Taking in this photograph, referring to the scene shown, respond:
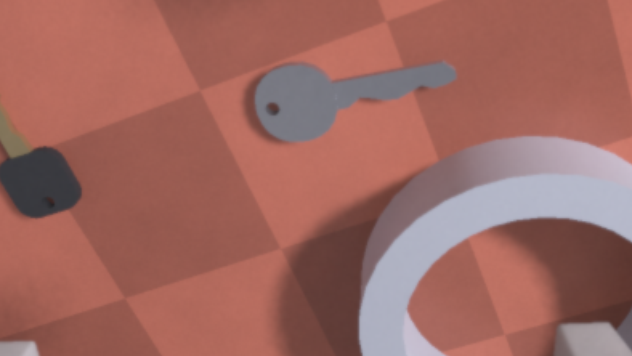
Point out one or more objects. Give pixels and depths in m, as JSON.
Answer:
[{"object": "key", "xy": [324, 97], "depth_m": 0.184}]

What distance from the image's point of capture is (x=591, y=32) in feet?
0.565

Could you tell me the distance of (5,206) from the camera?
0.215 meters

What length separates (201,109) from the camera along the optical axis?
0.635 ft

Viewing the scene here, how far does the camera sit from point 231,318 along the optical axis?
227mm

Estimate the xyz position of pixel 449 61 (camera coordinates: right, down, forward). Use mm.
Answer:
(37, -32, 180)

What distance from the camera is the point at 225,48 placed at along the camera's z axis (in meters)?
0.184

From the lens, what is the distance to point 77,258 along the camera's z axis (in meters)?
0.222

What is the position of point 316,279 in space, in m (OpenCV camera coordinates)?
(0.000, 0.033, 0.217)

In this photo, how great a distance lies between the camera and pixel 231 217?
0.687ft

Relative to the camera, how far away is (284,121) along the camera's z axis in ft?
0.619
